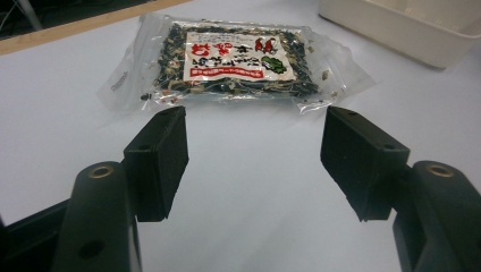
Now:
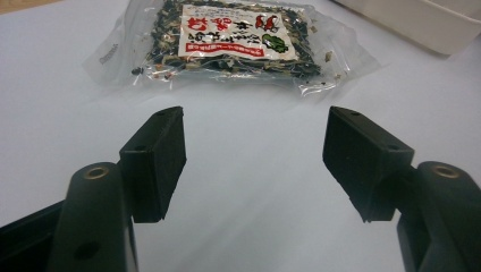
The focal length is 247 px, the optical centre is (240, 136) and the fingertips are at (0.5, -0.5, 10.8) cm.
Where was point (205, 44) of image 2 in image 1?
[208, 69]
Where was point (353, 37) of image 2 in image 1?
[348, 56]
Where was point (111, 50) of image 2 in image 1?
[122, 77]
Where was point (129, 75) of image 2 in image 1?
[138, 101]
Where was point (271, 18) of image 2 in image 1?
[270, 41]
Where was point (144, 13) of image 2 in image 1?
[151, 41]
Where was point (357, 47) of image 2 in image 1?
[353, 64]
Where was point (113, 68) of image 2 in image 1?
[123, 95]
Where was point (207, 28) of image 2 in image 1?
[209, 54]
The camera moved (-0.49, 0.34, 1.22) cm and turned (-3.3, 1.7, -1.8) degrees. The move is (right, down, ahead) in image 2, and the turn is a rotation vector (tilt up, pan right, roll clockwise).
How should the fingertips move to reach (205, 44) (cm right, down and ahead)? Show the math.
In image 1: (208, 69)
Lens distortion: small
Corrected for the turn = (208, 69) rotated by (3.3, -1.7, 1.8) degrees = (202, 52)
Parallax in y = 52 − 44 = 8 px, too small to triangulate
Estimated depth ≈ 24.4 cm
Right of the camera = (x − centre x) × depth / focal length = (205 − 240) × 24.4 / 247 = -3.5 cm
Down from the camera = (y − centre y) × depth / focal length = (44 − 136) × 24.4 / 247 = -9.1 cm
Offset = (right, down, depth) − fingertips = (-3.5, -9.1, 24.4) − (0.5, -0.5, 10.8) = (-4.0, -8.6, 13.6) cm
Would closing now pinch that exact spot? no
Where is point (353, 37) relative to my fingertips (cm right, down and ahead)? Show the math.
In image 1: (348, 56)
Lens distortion: small
Corrected for the turn = (348, 56) rotated by (3.3, -1.7, 1.8) degrees = (344, 44)
Parallax in x = 344 − 353 = -9 px, too small to triangulate
Estimated depth ≈ 27.9 cm
Right of the camera = (x − centre x) × depth / focal length = (353 − 240) × 27.9 / 247 = 12.8 cm
Down from the camera = (y − centre y) × depth / focal length = (37 − 136) × 27.9 / 247 = -11.2 cm
Offset = (right, down, depth) − fingertips = (12.8, -11.2, 27.9) − (0.5, -0.5, 10.8) = (12.3, -10.7, 17.1) cm
Would closing now pinch that exact spot? no
